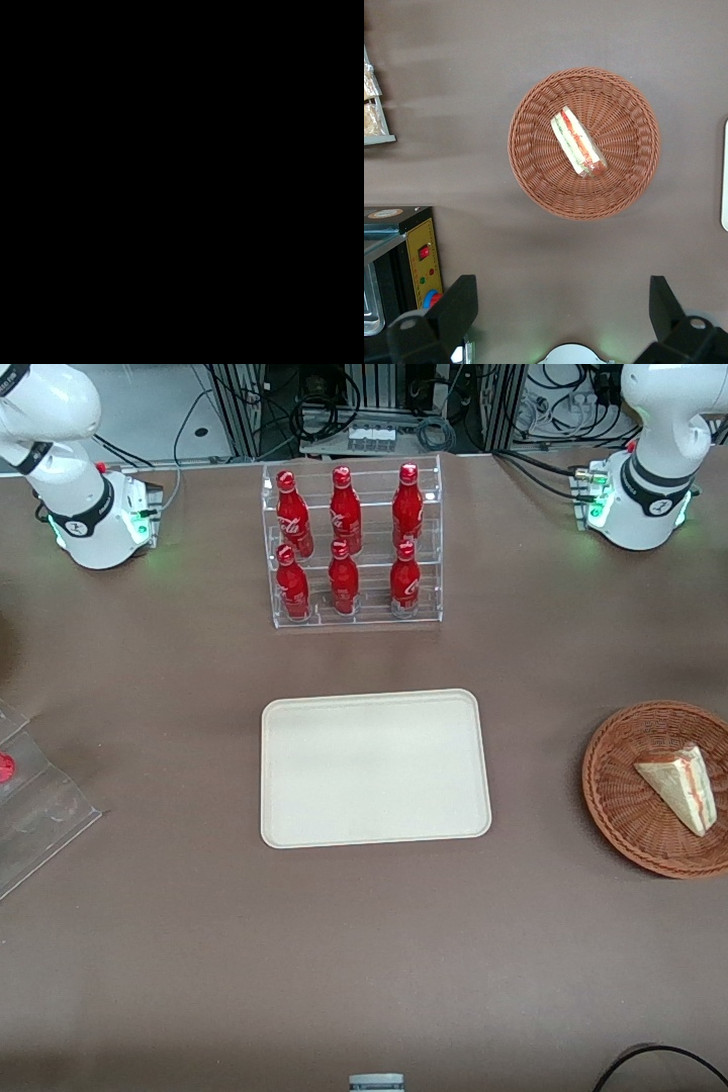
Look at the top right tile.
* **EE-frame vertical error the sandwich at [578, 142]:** 7 cm up
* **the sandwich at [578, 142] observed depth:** 52 cm
